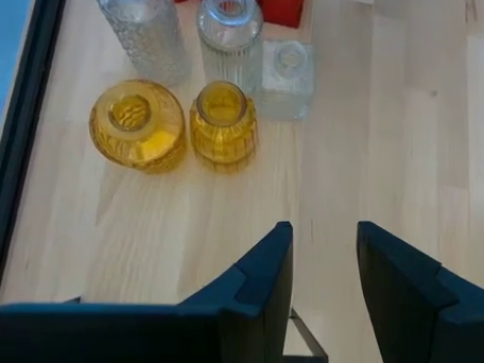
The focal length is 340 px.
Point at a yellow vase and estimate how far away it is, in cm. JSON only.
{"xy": [136, 123], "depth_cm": 25.2}
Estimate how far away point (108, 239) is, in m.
0.320
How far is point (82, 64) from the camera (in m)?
0.386
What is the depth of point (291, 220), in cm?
35.5
